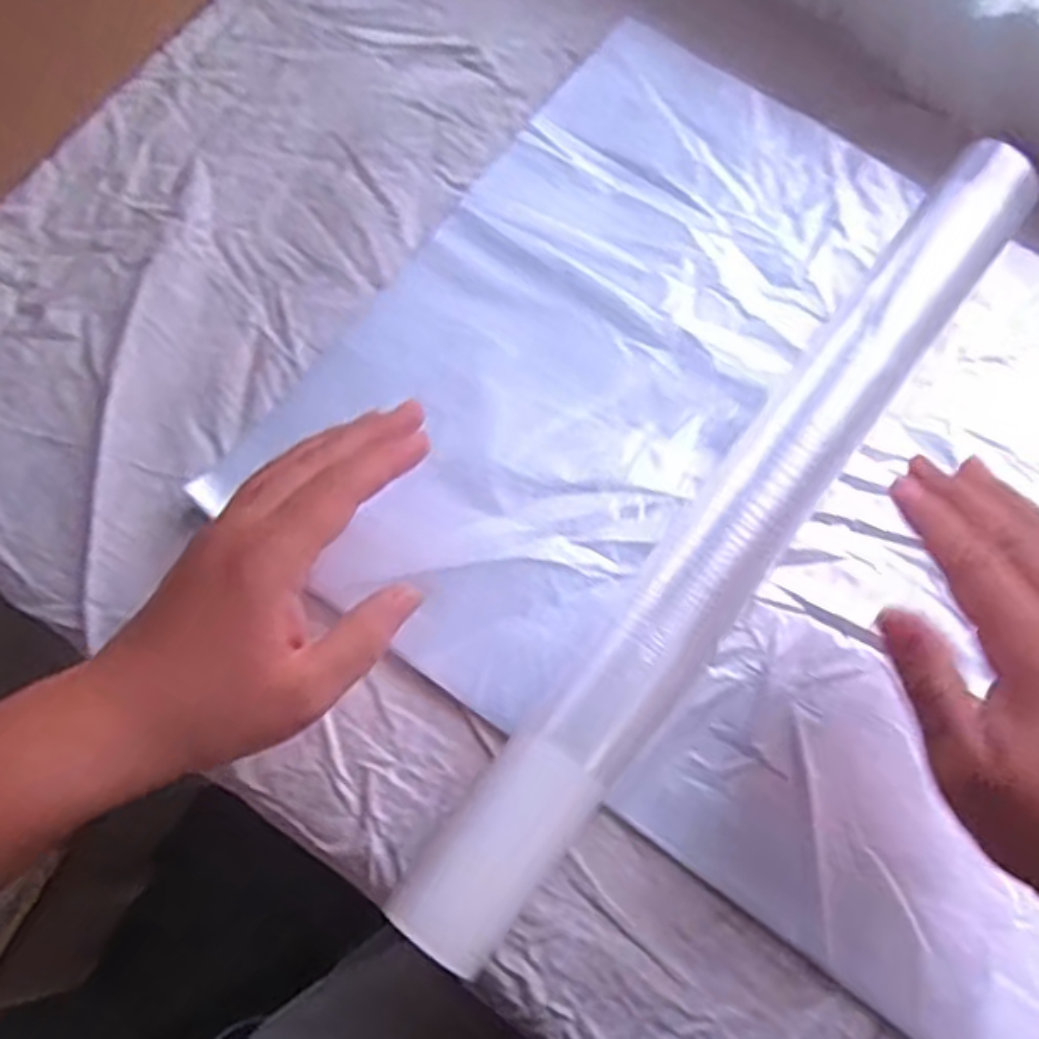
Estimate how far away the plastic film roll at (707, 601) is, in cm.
38.0
